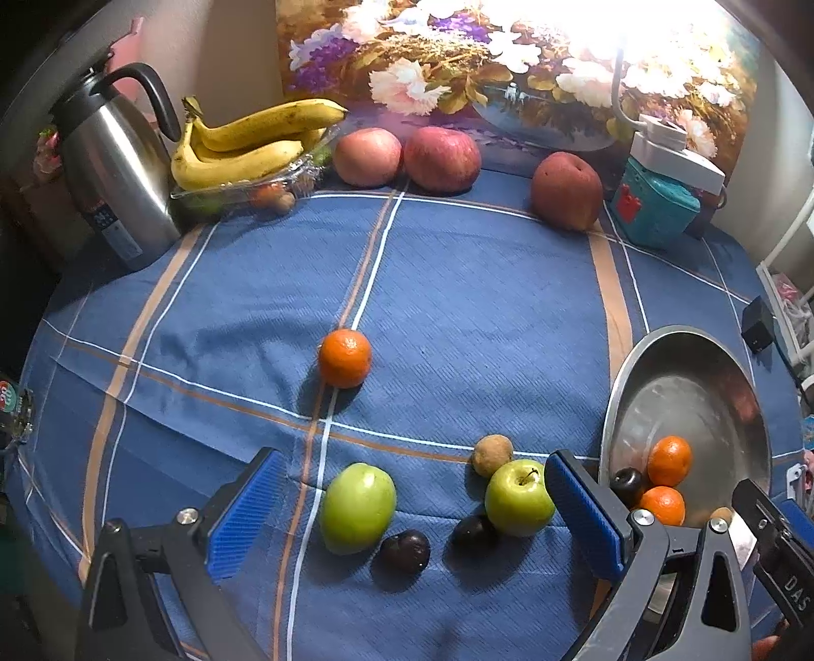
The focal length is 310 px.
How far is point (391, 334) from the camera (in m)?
0.217
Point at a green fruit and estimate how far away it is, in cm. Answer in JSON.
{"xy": [357, 507], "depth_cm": 13.8}
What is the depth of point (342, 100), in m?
0.262
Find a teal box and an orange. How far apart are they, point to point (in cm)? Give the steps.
Teal box: pixel (653, 208), depth: about 22.0 cm
Orange: pixel (345, 357), depth: about 17.8 cm
Difference in the image plane: about 32.3 cm
Depth difference = 22.0 - 17.8 = 4.2 cm
Straight-line distance = sqrt(difference in the image plane^2 + depth difference^2) = sqrt(32.3^2 + 4.2^2) = 32.6 cm
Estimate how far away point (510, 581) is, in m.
0.145
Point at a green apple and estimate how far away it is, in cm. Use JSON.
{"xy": [518, 498], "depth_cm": 13.3}
